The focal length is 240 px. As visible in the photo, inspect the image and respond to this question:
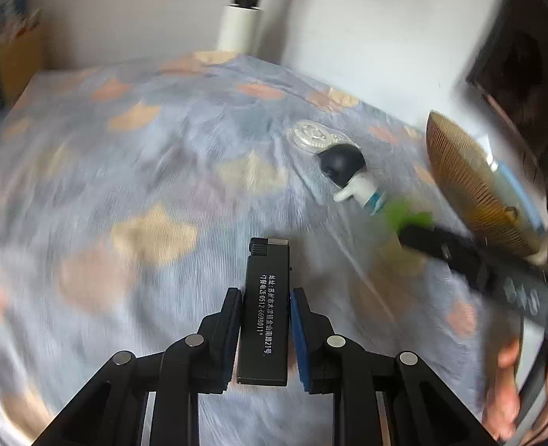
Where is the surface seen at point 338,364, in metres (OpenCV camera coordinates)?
(0.021, 0.044, 0.065)

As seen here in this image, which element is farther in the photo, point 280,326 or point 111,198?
point 111,198

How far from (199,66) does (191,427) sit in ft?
1.03

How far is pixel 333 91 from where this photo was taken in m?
0.31

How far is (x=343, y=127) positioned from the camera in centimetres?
28.7

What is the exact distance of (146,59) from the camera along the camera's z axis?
0.750 feet

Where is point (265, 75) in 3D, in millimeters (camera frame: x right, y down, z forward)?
(-8, -183, 259)

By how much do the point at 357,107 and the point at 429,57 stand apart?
20.1 centimetres

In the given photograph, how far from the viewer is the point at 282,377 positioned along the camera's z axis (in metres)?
0.10

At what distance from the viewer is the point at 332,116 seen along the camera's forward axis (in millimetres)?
295

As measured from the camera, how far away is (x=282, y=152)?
0.22m

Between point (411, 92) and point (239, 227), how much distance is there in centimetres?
43.3

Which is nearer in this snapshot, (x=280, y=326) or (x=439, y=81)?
(x=280, y=326)

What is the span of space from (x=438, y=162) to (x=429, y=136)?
0.143ft

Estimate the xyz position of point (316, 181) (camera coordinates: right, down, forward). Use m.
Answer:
(0.037, -0.036, 0.206)

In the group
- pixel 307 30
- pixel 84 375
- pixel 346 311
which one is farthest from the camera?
pixel 307 30

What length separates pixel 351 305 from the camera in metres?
0.14

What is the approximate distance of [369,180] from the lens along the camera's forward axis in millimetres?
188

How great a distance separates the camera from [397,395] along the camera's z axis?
2.03 inches

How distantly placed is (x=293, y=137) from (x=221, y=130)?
0.08 meters

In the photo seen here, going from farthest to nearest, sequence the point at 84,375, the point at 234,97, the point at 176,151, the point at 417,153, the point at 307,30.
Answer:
the point at 417,153 > the point at 307,30 > the point at 234,97 > the point at 176,151 > the point at 84,375

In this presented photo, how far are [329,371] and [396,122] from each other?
428mm

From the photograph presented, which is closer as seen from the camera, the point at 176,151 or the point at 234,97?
the point at 176,151
